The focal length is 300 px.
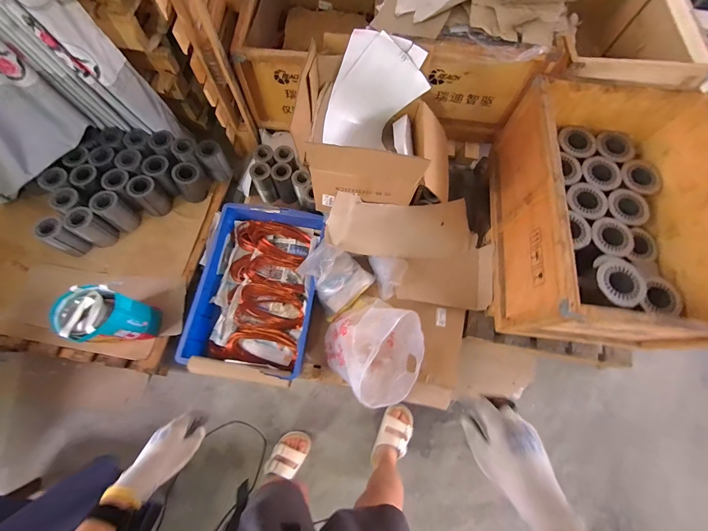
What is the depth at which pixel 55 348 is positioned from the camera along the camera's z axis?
4.024ft

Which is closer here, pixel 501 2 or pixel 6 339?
pixel 501 2

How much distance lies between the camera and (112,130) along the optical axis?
142.5 centimetres

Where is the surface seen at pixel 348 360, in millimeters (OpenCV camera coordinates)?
(-18, 324, 1032)

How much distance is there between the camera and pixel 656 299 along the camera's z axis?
109.6cm

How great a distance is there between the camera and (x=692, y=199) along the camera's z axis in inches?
44.57

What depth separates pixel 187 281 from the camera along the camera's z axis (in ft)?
4.401

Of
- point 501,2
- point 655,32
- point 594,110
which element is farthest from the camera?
point 655,32

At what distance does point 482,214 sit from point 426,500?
4.338ft

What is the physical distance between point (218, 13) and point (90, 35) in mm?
580

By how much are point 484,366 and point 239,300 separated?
113.1 cm

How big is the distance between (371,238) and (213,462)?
3.776ft

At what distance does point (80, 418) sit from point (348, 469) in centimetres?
115.5

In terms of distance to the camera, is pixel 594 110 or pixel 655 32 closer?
pixel 594 110

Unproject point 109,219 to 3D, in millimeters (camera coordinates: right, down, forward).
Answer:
(-1052, -200, 1305)

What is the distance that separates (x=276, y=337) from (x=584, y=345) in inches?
52.05

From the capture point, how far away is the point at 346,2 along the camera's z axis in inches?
72.45

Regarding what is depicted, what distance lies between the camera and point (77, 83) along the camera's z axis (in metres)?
1.185

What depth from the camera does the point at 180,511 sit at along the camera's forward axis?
117.5 cm

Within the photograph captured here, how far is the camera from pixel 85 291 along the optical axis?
1.049 meters

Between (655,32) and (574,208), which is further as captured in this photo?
(655,32)

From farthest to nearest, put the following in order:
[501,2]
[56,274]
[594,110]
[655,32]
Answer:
[655,32]
[56,274]
[594,110]
[501,2]

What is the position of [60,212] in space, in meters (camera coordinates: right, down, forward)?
(-1.211, -0.220, 1.249)
